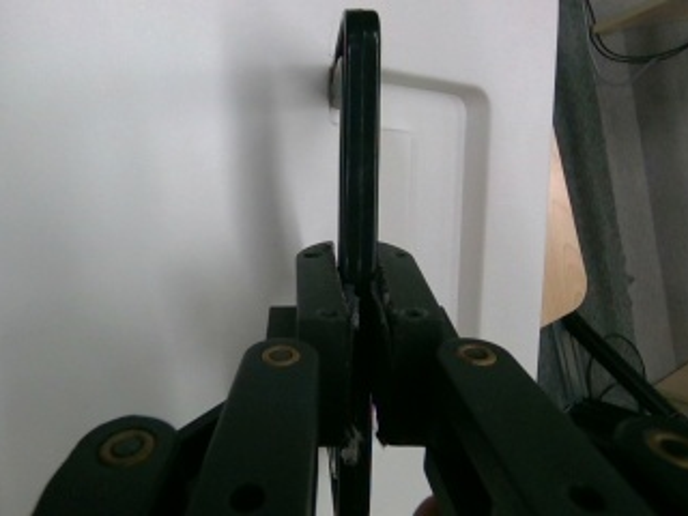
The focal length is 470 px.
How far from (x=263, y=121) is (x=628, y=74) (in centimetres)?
160.2

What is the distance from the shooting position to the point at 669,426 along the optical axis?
0.062m

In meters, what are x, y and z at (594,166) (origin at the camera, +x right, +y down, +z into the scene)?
(0.707, -0.259, 1.367)

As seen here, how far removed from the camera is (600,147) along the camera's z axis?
1.378 metres

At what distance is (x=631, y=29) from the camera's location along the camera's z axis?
4.694 ft

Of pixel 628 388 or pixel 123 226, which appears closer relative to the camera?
pixel 123 226

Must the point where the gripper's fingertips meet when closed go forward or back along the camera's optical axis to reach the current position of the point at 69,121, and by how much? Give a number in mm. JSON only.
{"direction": "forward", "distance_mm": 23}

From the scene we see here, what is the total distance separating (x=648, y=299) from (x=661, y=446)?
1.676 metres

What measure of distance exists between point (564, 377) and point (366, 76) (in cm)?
139.3

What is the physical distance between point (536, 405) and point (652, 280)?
5.571ft

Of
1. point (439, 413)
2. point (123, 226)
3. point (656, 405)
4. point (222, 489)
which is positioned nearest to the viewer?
point (222, 489)

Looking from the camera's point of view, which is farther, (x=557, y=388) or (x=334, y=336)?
(x=557, y=388)

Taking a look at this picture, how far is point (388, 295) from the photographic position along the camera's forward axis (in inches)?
3.36

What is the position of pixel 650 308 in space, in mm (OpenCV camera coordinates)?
(932, 154, 1483)

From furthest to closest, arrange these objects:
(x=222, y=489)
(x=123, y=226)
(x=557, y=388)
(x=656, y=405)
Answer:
(x=557, y=388) > (x=656, y=405) > (x=123, y=226) > (x=222, y=489)

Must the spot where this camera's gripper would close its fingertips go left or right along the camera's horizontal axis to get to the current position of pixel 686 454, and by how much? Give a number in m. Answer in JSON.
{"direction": "right", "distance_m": 0.040}

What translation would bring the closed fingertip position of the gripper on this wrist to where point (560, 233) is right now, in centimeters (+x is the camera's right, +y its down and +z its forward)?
(18.9, -2.8, 31.4)

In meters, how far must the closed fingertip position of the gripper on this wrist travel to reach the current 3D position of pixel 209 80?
0.097

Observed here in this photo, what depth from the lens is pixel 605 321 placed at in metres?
1.391

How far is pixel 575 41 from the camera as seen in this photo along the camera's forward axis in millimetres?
1325

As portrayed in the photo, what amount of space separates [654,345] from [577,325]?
16.39 inches

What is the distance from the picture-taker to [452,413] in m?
0.067

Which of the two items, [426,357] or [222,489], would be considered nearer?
[222,489]

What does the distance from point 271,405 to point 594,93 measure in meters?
1.563

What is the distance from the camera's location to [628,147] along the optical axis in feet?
4.704

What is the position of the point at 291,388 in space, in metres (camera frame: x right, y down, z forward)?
(-0.007, 0.018, 0.064)

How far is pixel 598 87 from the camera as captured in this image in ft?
4.498
